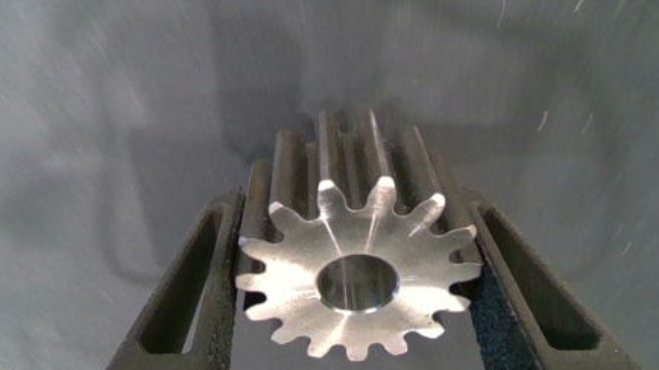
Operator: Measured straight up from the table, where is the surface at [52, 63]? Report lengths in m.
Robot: 0.000 metres
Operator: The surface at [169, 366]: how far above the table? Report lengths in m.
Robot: 0.074 metres
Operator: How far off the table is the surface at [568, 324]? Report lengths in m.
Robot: 0.063 metres
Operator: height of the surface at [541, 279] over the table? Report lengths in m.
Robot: 0.054 metres
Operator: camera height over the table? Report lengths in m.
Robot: 0.119 metres
